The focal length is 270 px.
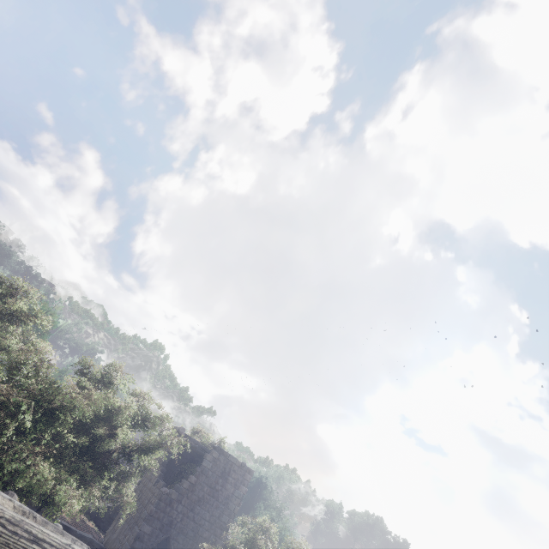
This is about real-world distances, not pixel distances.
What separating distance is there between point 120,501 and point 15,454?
27.3 ft

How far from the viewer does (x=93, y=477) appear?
11.5 metres

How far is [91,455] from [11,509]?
1054cm

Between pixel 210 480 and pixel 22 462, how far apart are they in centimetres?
1670

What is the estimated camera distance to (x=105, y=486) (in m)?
13.1

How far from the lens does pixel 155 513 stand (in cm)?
1806

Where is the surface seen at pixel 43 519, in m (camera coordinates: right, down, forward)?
(-3.15, 3.34, 3.74)

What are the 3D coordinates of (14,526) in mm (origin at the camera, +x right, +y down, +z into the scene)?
(-3058, 2958, 3225)

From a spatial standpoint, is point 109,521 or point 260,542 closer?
point 260,542

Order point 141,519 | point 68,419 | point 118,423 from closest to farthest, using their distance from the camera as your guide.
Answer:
point 68,419 → point 118,423 → point 141,519

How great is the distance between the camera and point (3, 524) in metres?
3.19

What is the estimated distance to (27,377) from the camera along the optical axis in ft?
36.1

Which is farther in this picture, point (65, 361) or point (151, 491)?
point (65, 361)

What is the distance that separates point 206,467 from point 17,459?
1614cm

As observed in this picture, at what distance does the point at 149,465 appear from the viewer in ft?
48.3

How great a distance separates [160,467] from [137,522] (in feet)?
12.1

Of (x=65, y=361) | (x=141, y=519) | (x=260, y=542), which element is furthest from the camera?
(x=65, y=361)

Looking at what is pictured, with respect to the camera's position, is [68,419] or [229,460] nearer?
[68,419]

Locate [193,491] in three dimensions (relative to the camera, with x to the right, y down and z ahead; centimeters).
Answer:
(-581, 1560, 1969)

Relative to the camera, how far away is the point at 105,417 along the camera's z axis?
11625mm

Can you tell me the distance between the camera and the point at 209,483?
806 inches

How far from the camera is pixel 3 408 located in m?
7.78

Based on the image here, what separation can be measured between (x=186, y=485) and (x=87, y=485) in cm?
1078
